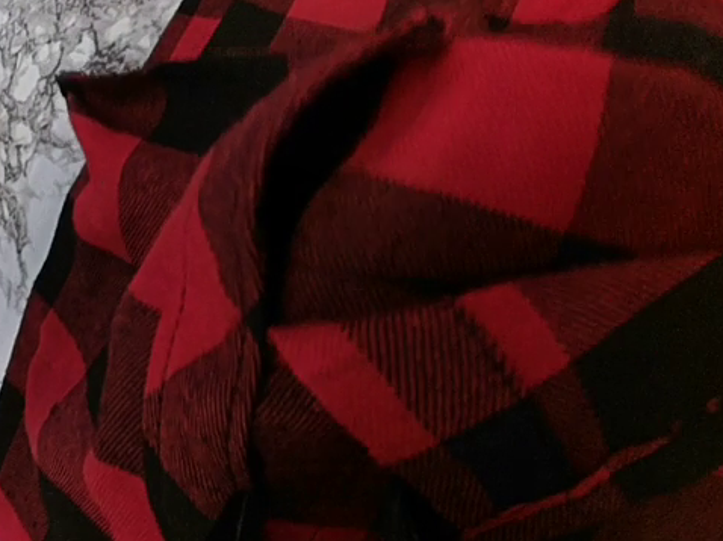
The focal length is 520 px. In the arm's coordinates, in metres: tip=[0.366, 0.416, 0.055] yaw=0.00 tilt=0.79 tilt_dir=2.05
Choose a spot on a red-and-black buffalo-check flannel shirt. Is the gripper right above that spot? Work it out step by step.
Red-and-black buffalo-check flannel shirt: at (431, 219)
Where the gripper would land: (312, 514)
Gap right in the image ≈ 0.028 m
Gap up in the image ≈ 0.052 m
Image right, in the arm's axes = (cos(yaw), sin(yaw)) = (cos(0.00), sin(0.00)) = (1.000, 0.000)
Image up, in the arm's axes = (-sin(yaw), cos(yaw)) = (0.000, 1.000)
Move = gap right × image right + gap up × image up = 0.028 × (1.000, 0.000) + 0.052 × (0.000, 1.000) = (0.028, 0.052) m
Goal = tip + move = (0.366, 0.416) + (0.028, 0.052) = (0.394, 0.468) m
Distance to move = √(0.028² + 0.052²) = 0.059 m
Lined up (within 0.02 m)? 0.059 ≥ 0.02, so no
